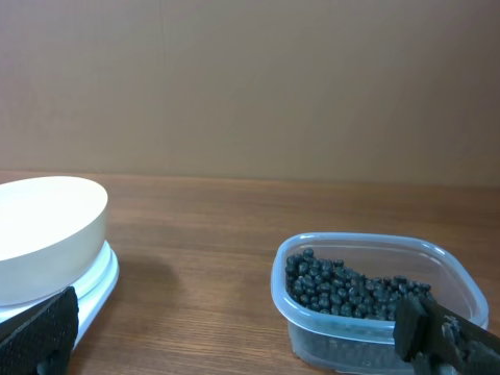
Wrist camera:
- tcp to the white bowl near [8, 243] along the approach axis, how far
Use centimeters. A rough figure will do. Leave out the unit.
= 24
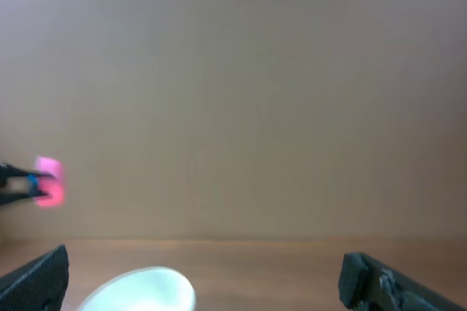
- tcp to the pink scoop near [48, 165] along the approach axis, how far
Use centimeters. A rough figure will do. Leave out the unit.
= 30
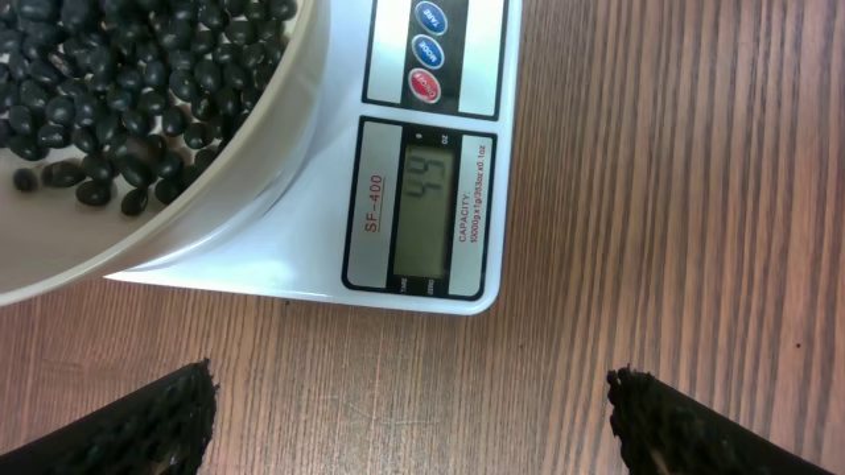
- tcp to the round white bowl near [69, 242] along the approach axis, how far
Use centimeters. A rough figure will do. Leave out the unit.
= 5
